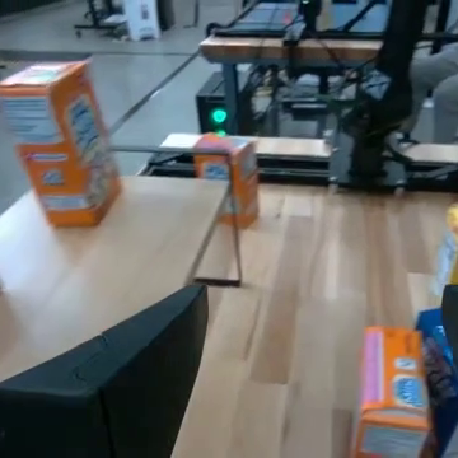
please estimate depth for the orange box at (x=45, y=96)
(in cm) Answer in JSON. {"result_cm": 29}
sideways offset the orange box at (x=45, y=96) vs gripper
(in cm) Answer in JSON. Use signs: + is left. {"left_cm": 19}
